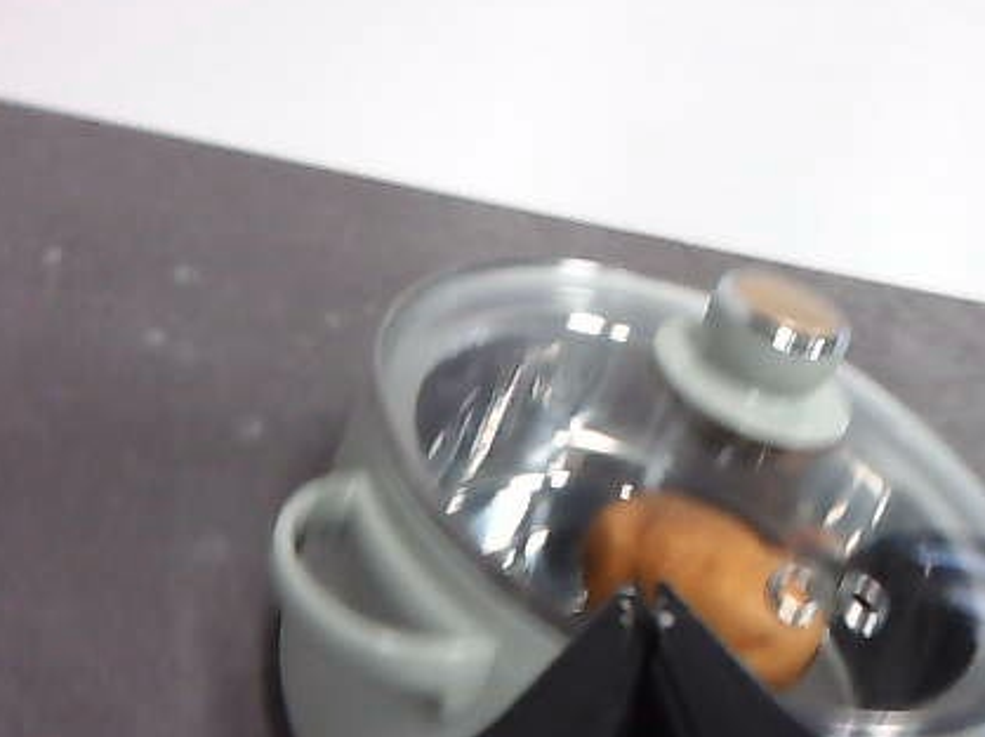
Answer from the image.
Input: From the tips of the fingers, how far forward along the approach axis is the brown potato?
Output: About 225 mm.
Input: How far must I translate sideways so my jaws align with the brown potato?
Output: Right 4 mm.
